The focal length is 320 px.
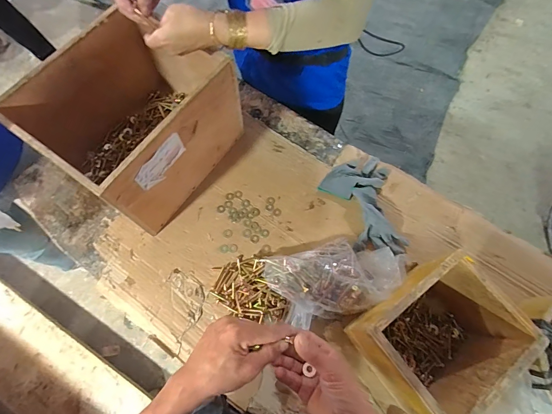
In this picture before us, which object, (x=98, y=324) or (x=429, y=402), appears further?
(x=98, y=324)

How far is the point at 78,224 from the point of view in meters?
0.70

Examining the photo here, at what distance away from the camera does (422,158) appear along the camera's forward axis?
5.084 ft

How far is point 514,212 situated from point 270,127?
1354 millimetres

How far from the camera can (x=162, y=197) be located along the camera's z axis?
2.077 ft

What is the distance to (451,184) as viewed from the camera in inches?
60.90

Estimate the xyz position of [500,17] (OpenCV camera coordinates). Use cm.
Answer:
(123.2, -103.7, 177.5)

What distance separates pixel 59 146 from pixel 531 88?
6.623 ft

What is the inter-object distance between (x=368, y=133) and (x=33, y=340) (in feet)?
5.35

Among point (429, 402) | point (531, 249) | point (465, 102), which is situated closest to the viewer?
point (429, 402)

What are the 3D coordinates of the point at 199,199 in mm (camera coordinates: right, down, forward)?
(-171, -17, 721)

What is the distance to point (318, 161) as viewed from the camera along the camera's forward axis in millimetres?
758

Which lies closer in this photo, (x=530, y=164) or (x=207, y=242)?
(x=207, y=242)

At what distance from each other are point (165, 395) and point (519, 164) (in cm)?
171.3

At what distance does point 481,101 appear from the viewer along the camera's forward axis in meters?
1.62

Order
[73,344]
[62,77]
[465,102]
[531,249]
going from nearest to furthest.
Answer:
[62,77]
[531,249]
[73,344]
[465,102]

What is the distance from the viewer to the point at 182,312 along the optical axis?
0.64 meters

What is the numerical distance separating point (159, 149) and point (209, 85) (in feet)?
0.45

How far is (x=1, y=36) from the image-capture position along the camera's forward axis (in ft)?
5.62

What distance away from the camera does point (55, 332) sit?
3.962 ft

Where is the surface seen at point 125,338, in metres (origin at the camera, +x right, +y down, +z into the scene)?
(-0.602, 0.524, 1.291)

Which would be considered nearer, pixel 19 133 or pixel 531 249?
pixel 19 133

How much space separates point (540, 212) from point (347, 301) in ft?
4.31
